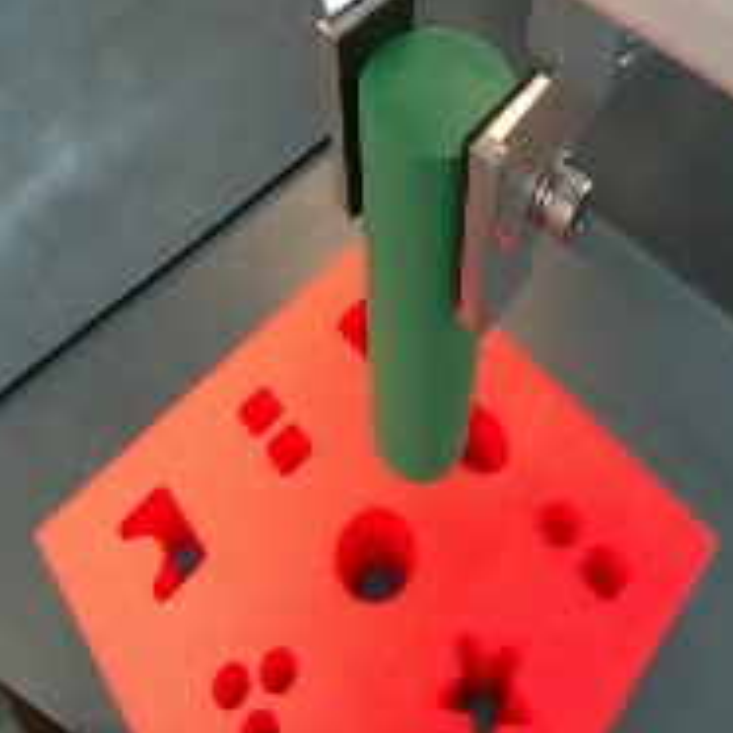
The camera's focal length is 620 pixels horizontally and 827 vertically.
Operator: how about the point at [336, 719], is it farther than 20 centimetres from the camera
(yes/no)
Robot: Yes
